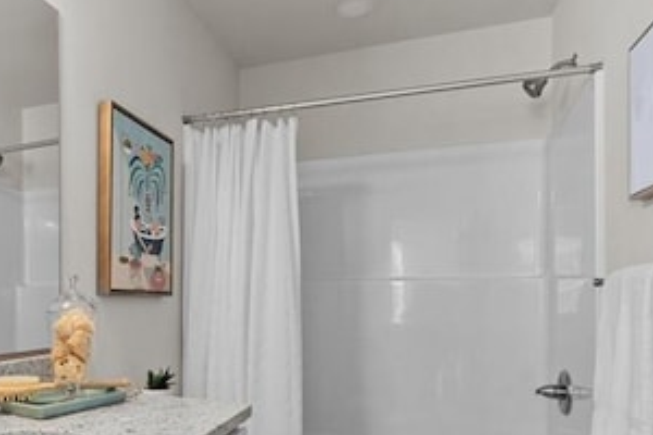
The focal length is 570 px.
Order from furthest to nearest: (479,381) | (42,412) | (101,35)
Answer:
1. (479,381)
2. (101,35)
3. (42,412)

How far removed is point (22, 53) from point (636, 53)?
1619mm

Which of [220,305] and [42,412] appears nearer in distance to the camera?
[42,412]

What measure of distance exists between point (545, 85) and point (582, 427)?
1458 mm

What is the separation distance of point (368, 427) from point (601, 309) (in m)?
1.45

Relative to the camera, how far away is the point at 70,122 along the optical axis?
5.05 ft

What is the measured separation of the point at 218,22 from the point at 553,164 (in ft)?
5.21

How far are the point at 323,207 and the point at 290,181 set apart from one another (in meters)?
0.76

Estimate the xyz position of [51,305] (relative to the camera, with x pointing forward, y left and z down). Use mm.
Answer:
(1389, 742, 234)

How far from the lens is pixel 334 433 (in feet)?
9.51

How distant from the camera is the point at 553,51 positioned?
2.88m

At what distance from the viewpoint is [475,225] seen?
2911 mm

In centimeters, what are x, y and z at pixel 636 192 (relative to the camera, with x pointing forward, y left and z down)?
(176, -79, -5)

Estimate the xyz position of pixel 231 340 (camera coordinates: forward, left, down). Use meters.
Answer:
(2.15, 0.38, 0.48)

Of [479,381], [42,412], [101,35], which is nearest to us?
[42,412]

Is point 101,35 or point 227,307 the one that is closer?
point 101,35

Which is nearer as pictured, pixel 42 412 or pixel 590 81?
pixel 42 412

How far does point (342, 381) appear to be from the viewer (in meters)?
2.93

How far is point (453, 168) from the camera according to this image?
9.72 feet

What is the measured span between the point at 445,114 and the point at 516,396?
53.9 inches

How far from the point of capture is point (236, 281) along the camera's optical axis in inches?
86.0

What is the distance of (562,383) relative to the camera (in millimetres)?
2392

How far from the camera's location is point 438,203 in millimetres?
2950
